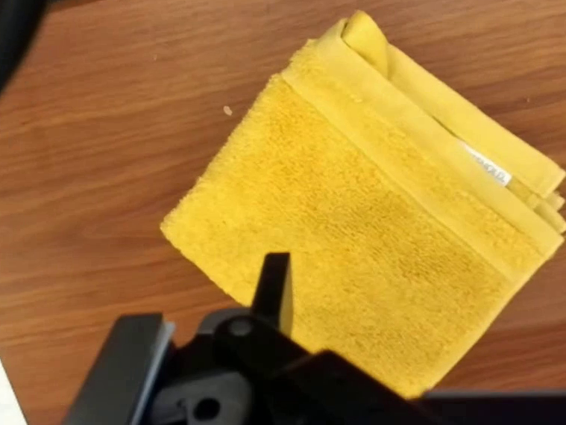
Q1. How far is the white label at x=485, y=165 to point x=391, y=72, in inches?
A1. 2.7 in

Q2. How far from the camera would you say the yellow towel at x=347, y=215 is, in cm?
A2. 29.1 cm

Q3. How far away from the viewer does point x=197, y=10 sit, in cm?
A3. 31.0 cm

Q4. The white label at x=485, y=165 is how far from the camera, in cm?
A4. 27.2 cm

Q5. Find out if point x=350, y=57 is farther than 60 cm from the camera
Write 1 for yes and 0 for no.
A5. 0

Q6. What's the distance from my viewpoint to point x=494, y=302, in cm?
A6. 28.4 cm

